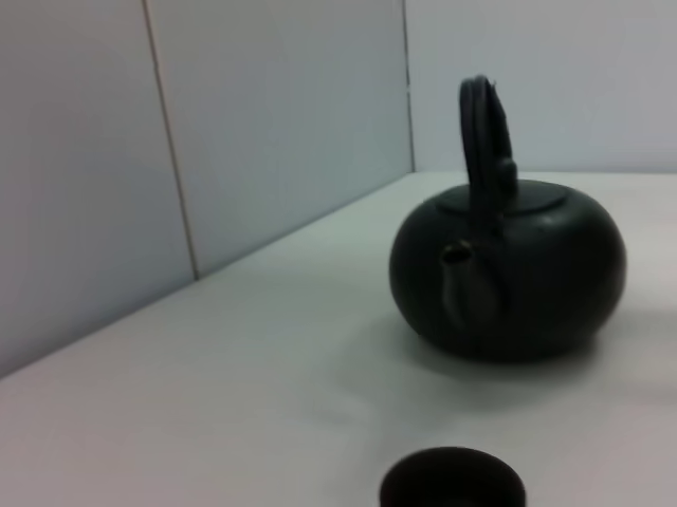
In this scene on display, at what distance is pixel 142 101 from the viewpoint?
0.494 m

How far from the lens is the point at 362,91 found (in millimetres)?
723

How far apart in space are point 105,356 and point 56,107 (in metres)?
0.172

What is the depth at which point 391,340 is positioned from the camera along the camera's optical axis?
1.321ft

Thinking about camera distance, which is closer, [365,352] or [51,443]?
[51,443]

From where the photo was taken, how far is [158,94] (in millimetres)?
505

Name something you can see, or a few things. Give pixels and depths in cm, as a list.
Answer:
- handle [480, 126]: 33.1 cm
- teapot [507, 275]: 32.8 cm
- teacup [453, 484]: 23.4 cm

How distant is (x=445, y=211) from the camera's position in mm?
359

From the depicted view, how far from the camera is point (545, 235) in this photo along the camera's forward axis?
1.086ft

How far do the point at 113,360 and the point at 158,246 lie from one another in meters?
0.125

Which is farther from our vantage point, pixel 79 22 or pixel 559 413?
pixel 79 22

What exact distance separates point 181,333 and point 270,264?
0.449 feet

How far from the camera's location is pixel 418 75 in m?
0.786

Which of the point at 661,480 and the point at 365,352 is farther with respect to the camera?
the point at 365,352

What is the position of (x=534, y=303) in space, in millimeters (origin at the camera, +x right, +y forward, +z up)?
(103, 330, -24)

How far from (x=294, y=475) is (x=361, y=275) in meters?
0.245

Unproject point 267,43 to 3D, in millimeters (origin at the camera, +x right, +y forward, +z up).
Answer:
(-59, 594, 195)

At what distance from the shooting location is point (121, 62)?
47.7cm
